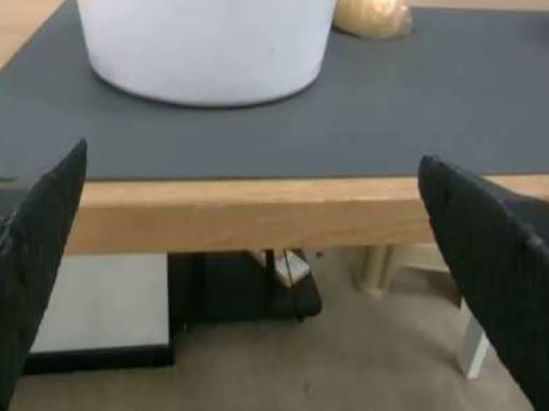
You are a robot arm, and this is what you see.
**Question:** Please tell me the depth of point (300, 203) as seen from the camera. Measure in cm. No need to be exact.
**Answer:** Roughly 24 cm.

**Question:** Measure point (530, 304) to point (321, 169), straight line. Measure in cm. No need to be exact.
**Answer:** Roughly 17 cm.

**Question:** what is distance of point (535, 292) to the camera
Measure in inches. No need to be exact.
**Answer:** Roughly 4 in.

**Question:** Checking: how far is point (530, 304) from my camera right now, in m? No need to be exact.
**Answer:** Roughly 0.09 m.

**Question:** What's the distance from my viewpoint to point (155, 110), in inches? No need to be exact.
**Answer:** Roughly 11 in.

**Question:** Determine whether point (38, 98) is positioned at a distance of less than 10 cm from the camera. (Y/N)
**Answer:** N.

